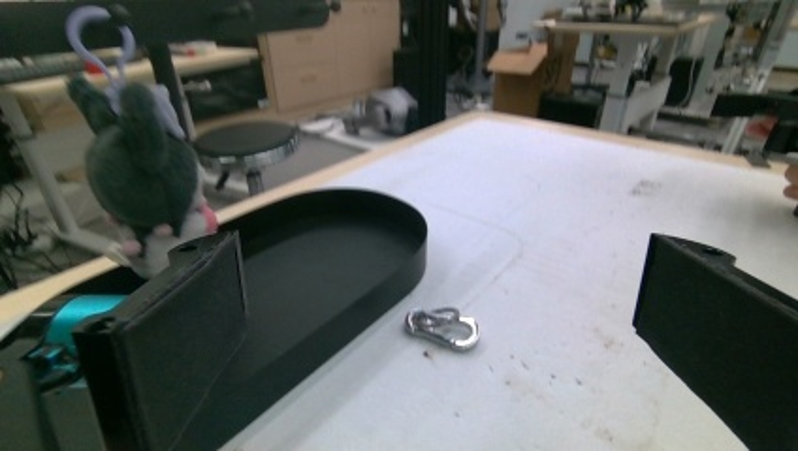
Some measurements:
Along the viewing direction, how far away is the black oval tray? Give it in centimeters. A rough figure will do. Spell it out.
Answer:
Thirty-three centimetres
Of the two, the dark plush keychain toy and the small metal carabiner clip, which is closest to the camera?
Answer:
The dark plush keychain toy
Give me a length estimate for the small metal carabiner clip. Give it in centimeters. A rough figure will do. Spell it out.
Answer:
Five centimetres
